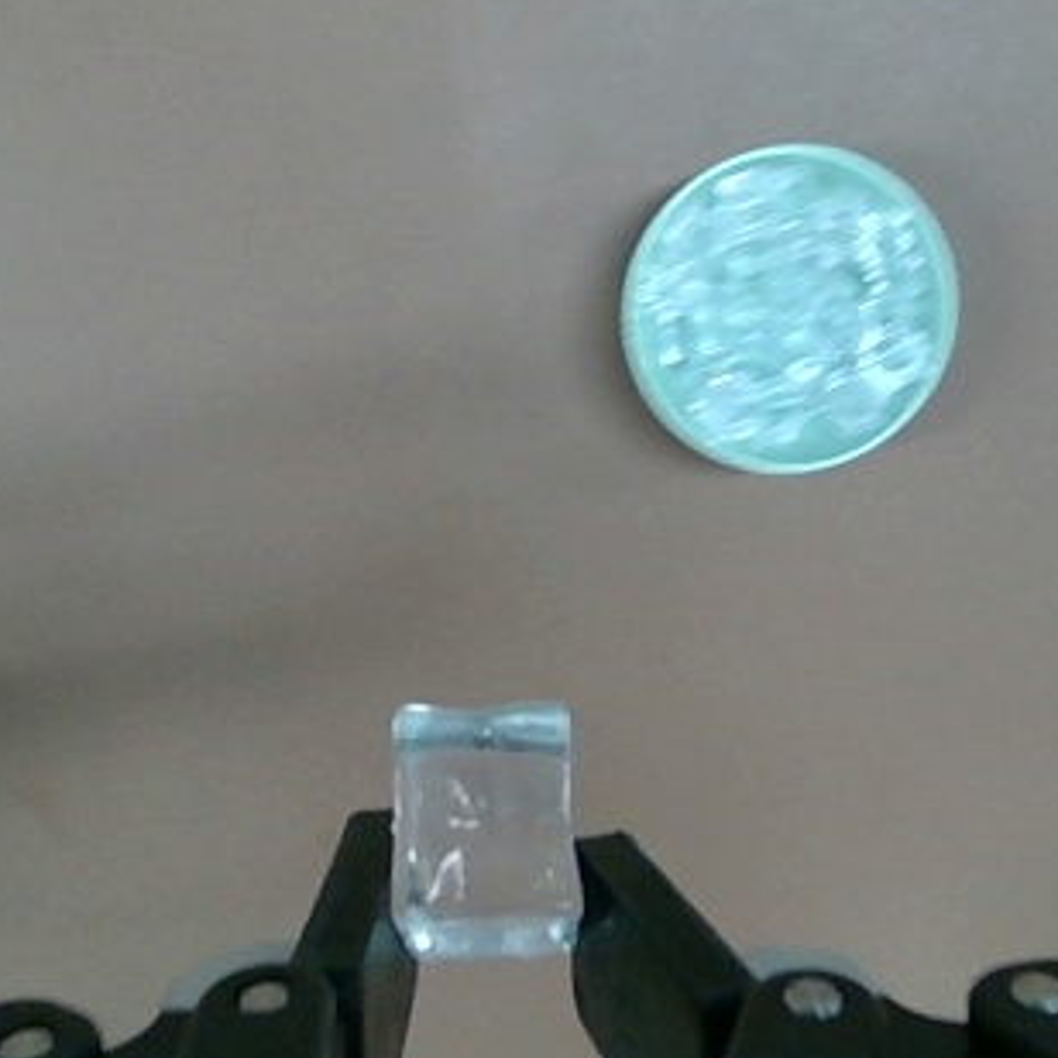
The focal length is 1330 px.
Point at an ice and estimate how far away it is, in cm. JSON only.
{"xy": [489, 884], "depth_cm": 14.0}
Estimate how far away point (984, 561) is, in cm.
61.9
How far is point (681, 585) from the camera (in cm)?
62.0
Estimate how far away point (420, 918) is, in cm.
13.7
